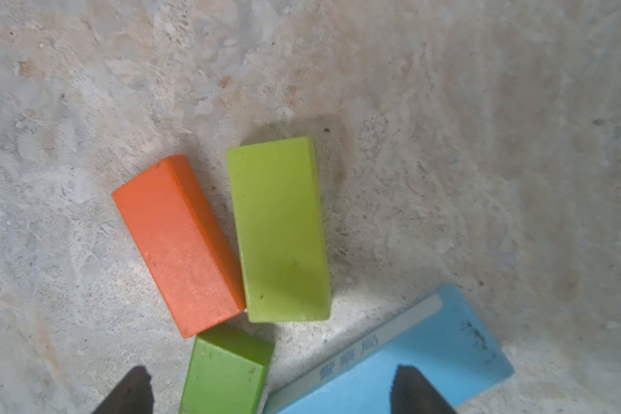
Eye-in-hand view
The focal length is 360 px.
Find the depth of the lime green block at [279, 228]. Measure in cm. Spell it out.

thirteen centimetres

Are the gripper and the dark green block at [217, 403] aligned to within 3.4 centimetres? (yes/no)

no

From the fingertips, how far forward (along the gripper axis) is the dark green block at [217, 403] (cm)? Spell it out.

three centimetres

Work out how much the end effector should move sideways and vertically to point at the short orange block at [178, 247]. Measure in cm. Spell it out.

four centimetres to the left, zero centimetres up

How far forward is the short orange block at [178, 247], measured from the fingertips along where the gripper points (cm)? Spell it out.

five centimetres

